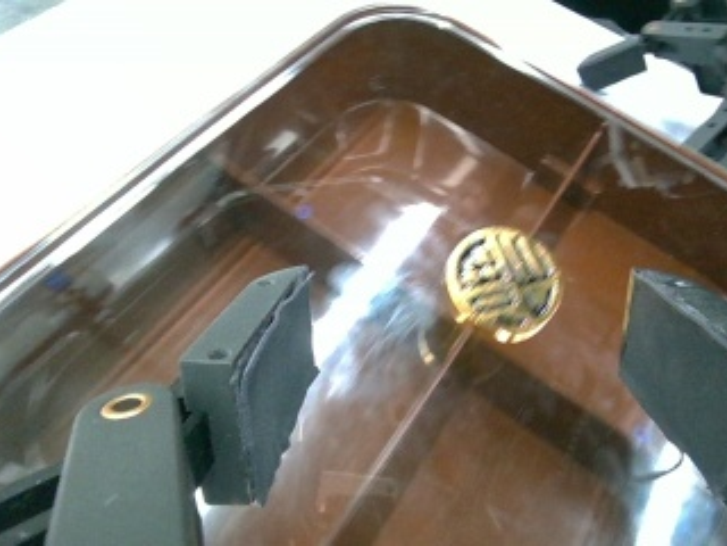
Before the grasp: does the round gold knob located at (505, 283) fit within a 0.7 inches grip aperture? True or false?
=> False.
